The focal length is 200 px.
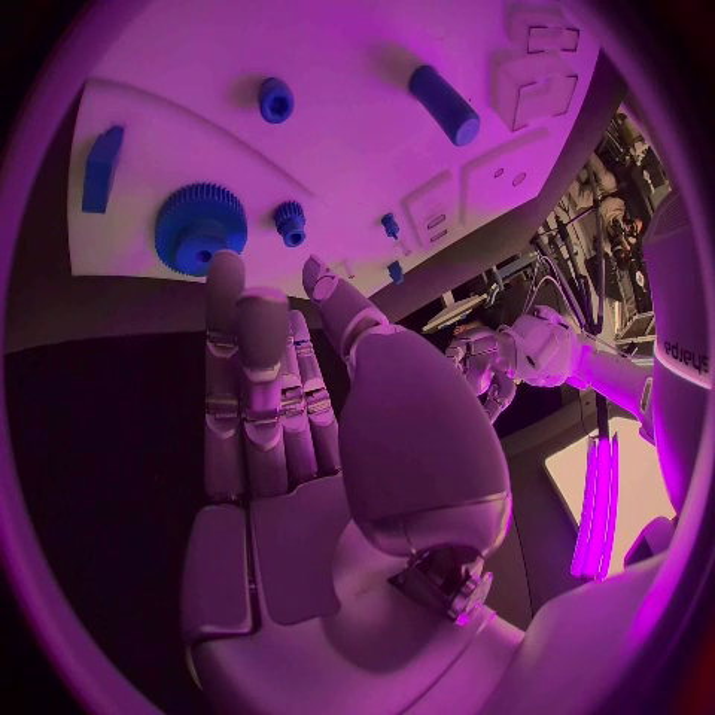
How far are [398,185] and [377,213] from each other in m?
0.029

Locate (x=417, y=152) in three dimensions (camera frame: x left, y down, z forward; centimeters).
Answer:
(-4.7, -11.9, 11.3)

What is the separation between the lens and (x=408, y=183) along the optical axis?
0.141 m

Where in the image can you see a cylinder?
[444,105]

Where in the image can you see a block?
(100, 167)

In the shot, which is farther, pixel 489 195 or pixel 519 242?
pixel 519 242

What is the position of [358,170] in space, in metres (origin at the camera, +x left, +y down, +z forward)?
(-0.004, -0.099, 0.111)

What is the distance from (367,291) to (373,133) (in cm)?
23.4

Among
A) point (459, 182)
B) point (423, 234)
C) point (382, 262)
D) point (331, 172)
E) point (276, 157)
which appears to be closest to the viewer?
point (276, 157)

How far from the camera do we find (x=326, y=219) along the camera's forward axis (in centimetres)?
14.6

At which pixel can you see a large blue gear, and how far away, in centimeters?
[201,227], 8.2 centimeters

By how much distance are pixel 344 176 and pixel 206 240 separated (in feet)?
0.298

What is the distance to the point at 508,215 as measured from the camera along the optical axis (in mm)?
254

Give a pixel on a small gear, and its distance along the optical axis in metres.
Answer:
[291,222], 0.116 metres

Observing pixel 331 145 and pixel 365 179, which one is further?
pixel 365 179

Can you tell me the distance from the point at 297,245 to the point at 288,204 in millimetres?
23

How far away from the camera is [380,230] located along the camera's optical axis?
0.187 metres

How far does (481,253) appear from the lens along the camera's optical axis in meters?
0.388

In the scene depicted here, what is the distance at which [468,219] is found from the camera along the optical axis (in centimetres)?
21.3

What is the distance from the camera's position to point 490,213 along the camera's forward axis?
21.5 cm

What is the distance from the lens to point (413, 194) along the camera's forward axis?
0.151 meters
